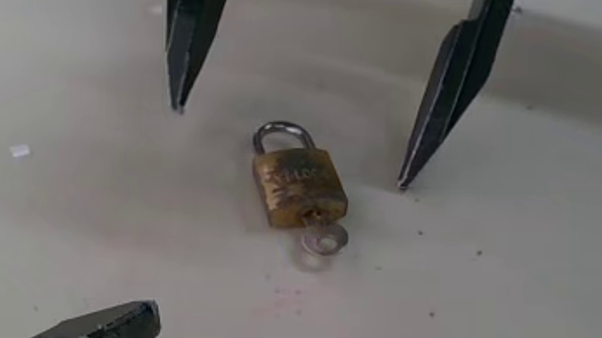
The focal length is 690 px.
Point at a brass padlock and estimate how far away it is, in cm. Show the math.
Position in the image: (303, 196)
Opposite edges: (263, 200), (338, 176)
Size in pixels = √((338 − 263)² + (200 − 176)²) = 79 px
Actual size ≈ 2.3 cm
Depth = focal length × actual size / size in pixels = 690 × 2.3 / 79 = 20.1 cm
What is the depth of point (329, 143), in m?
0.219
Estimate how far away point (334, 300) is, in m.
0.180
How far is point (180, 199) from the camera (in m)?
0.196
